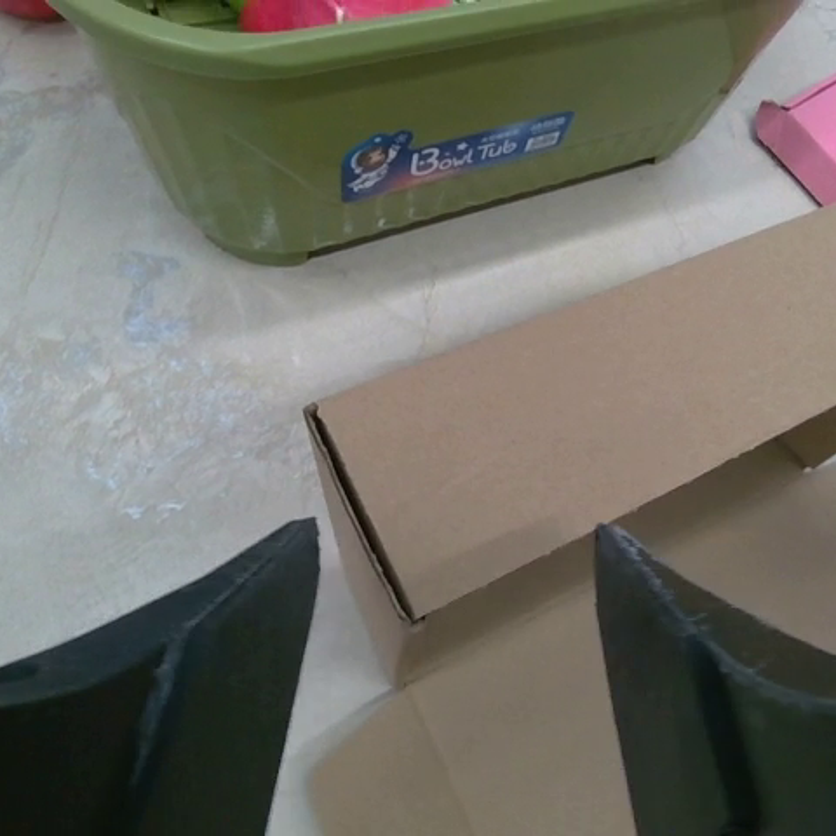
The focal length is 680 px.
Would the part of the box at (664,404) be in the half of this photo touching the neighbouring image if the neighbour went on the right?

Yes

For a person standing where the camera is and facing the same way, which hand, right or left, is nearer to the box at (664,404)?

Right

